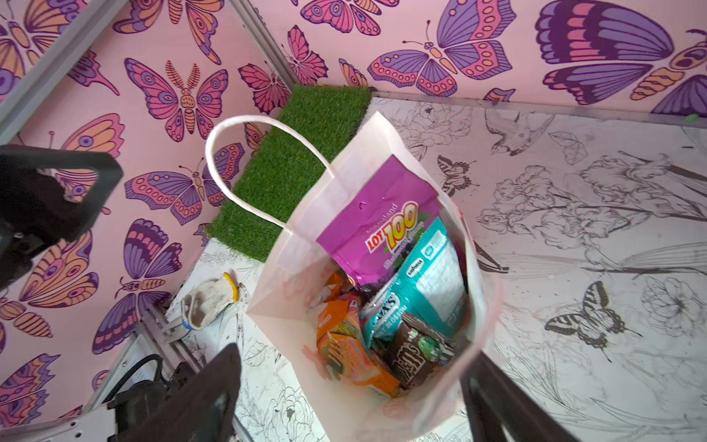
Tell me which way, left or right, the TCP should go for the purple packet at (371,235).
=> right
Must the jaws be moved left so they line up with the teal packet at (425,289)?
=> No.
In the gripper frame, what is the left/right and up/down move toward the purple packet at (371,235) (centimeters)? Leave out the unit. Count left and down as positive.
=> (-2.3, 4.0)
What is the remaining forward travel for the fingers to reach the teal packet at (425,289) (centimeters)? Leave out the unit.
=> 12.5
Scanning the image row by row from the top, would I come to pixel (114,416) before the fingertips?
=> No.
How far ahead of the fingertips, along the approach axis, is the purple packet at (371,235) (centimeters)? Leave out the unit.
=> 15.4
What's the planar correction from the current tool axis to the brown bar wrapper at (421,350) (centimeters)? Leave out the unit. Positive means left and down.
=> (-6.8, 12.1)
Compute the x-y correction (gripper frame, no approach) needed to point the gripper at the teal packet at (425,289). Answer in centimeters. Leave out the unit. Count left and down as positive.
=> (-7.5, 7.9)
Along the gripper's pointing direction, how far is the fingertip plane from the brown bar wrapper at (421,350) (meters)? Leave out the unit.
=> 0.094
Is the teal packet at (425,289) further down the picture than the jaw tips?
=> No.
